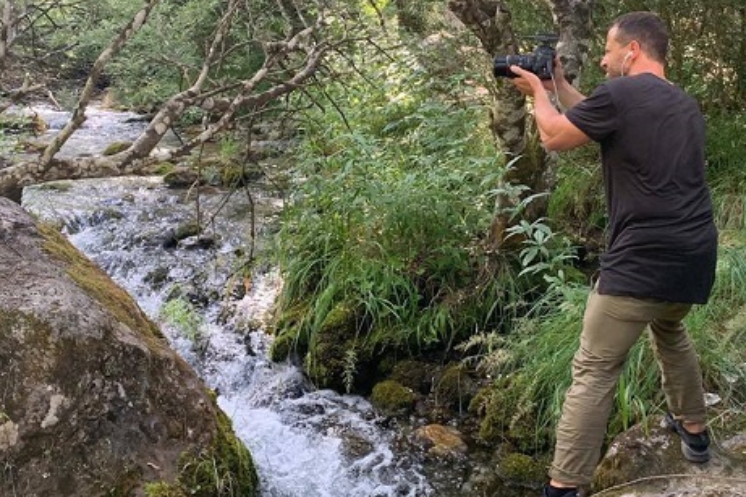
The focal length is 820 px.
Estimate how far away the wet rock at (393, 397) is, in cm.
488.3
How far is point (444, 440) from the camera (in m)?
4.488
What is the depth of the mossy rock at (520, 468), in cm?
413.7
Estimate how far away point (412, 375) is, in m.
5.035
